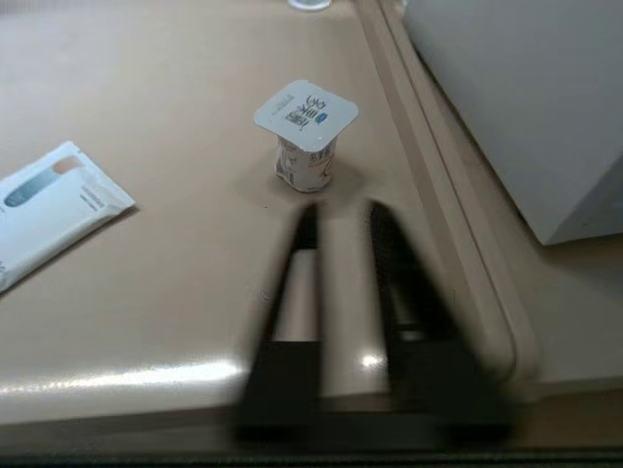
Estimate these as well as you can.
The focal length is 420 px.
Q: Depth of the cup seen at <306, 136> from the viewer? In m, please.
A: Approx. 0.30 metres
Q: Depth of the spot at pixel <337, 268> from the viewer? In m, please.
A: Approx. 0.30 metres
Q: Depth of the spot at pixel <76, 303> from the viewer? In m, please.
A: Approx. 0.28 metres
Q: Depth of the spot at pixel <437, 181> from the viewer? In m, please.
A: Approx. 0.33 metres
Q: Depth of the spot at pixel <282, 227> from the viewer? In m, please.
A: Approx. 0.32 metres
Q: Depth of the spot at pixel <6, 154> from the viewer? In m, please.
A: Approx. 0.36 metres
